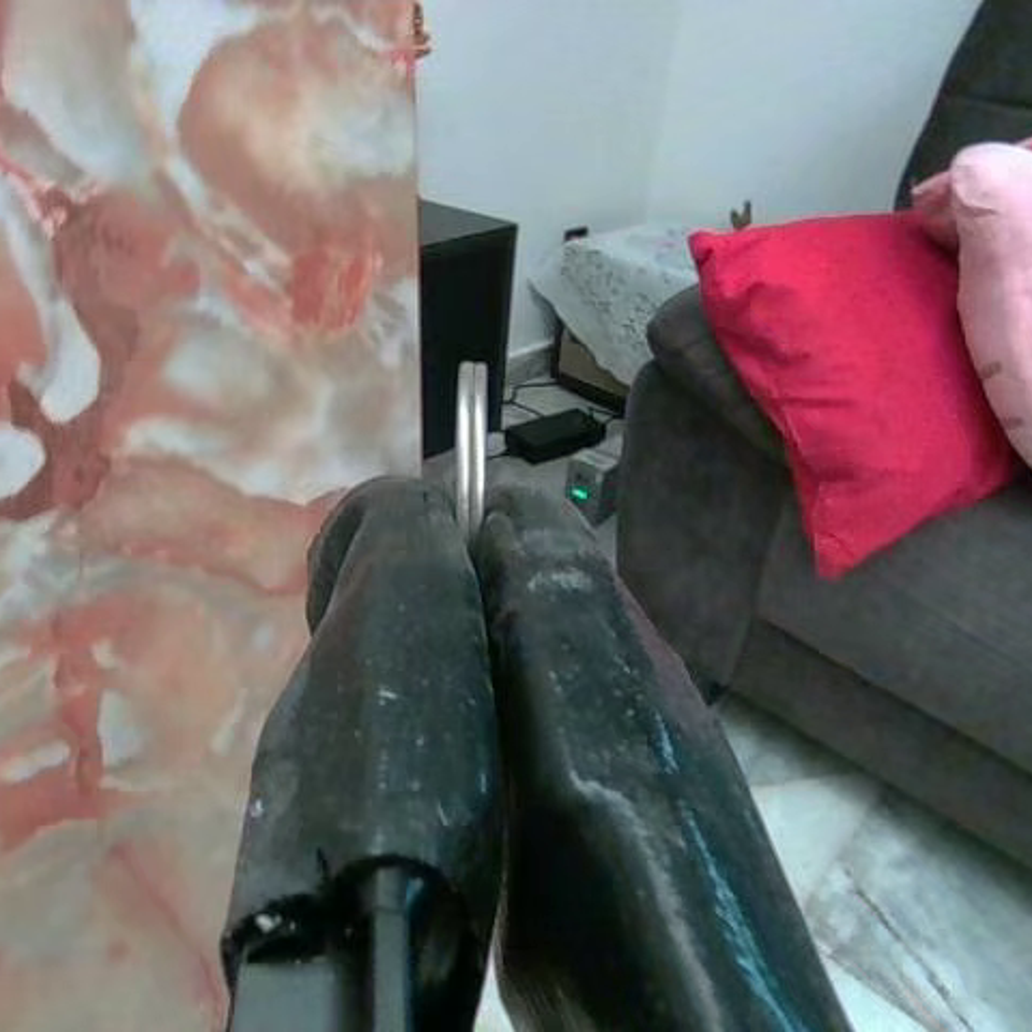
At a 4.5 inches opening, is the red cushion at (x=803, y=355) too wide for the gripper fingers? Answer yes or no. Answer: yes
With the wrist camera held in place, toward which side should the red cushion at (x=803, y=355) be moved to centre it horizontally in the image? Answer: left
